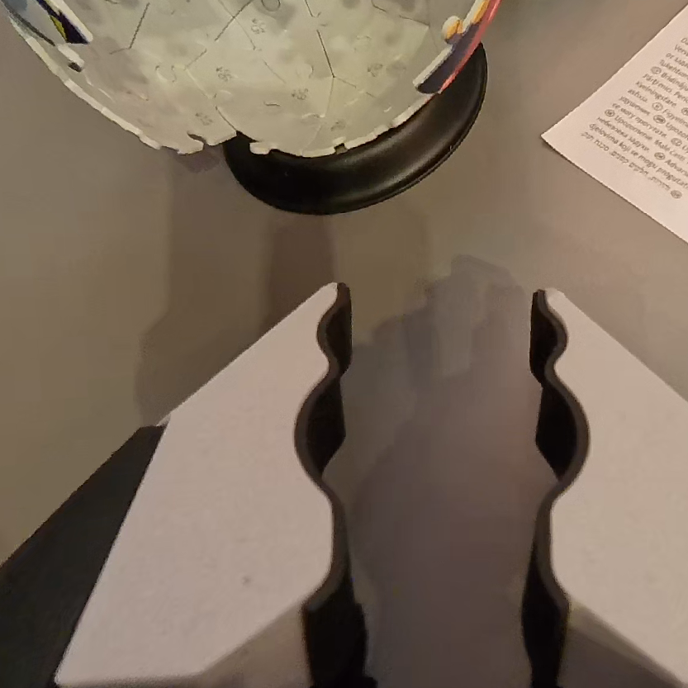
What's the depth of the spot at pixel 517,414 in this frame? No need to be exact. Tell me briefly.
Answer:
Maybe 16 cm.
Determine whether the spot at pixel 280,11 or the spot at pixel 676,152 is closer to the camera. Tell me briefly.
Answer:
The spot at pixel 280,11, it seems.
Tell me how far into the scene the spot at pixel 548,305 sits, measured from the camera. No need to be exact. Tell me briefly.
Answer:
12 cm, roughly.
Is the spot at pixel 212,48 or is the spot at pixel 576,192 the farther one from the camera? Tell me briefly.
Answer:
The spot at pixel 576,192, by depth.
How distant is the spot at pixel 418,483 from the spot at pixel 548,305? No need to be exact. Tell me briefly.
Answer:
Just about 6 cm.
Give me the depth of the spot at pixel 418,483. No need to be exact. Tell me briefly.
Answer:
Depth: 16 cm.
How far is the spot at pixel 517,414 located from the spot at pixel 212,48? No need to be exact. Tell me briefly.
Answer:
approx 10 cm
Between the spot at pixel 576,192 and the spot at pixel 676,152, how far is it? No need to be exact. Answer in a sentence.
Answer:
I'd say 3 cm.
